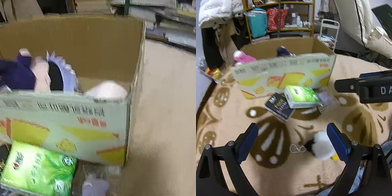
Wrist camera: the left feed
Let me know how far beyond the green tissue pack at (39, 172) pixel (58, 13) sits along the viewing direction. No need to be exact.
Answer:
89 centimetres
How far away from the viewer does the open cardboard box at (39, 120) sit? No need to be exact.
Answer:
19 centimetres
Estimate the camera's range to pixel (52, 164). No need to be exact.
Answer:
20 centimetres
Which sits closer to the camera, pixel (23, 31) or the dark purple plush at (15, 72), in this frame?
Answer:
the dark purple plush at (15, 72)
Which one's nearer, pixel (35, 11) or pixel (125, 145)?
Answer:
pixel (125, 145)
